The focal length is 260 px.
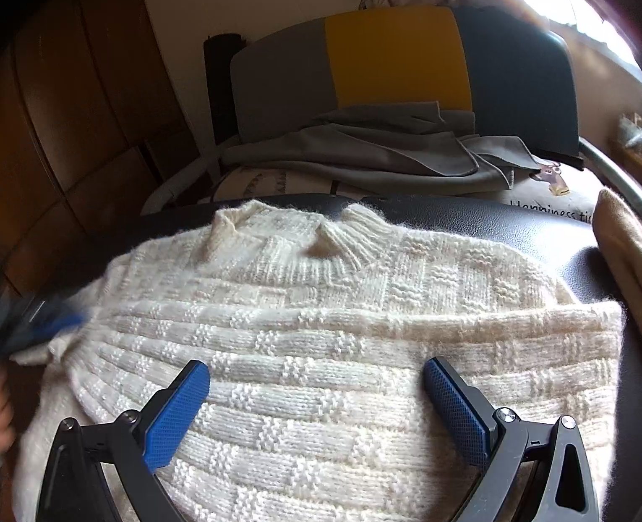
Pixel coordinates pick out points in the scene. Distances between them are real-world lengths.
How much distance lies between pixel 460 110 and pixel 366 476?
0.694m

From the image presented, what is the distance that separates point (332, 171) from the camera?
48.3cm

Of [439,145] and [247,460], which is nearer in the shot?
[247,460]

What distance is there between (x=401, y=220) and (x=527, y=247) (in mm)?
109

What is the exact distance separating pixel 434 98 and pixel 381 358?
646 millimetres

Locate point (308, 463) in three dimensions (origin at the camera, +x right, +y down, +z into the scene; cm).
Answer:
(-0.4, 8.0, 7.9)

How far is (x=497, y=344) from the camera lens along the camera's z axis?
4.02 inches

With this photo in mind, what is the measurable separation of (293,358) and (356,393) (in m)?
0.035

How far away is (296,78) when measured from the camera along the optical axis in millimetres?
620

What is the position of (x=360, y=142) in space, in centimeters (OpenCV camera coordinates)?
(8.5, -25.5, 51.2)

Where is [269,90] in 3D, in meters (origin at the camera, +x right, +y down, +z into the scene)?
(-0.155, -0.537, 0.668)

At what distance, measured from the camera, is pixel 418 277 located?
0.139 meters

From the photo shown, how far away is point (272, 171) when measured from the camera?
564mm

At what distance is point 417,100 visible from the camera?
52.3cm

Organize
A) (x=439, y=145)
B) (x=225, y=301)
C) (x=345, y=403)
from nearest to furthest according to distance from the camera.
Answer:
1. (x=345, y=403)
2. (x=225, y=301)
3. (x=439, y=145)

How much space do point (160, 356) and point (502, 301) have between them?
0.685 ft

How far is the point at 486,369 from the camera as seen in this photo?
98 mm

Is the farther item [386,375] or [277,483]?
[386,375]

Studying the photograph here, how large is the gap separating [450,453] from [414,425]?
22 millimetres

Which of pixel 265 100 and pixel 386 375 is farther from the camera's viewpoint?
pixel 265 100

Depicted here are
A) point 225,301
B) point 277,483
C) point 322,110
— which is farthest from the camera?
point 322,110

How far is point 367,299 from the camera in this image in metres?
0.135

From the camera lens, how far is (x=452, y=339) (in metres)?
0.110
